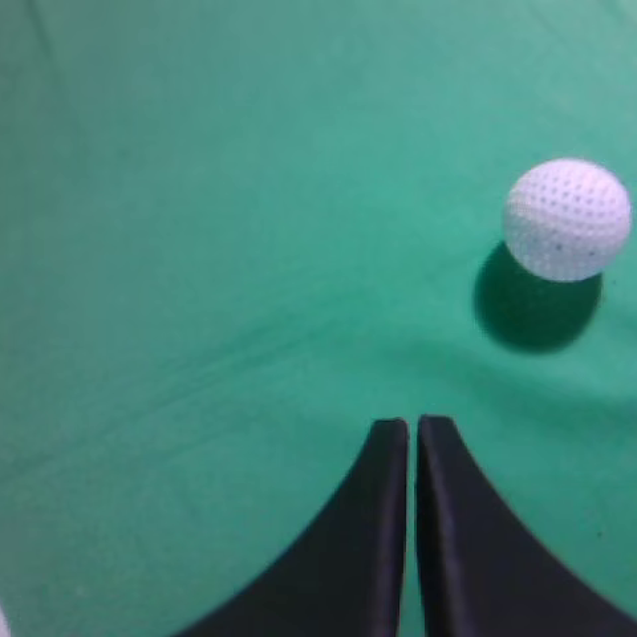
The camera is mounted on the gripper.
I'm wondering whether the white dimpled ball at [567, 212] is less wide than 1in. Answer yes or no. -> No
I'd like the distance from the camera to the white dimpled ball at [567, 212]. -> About 7.9in
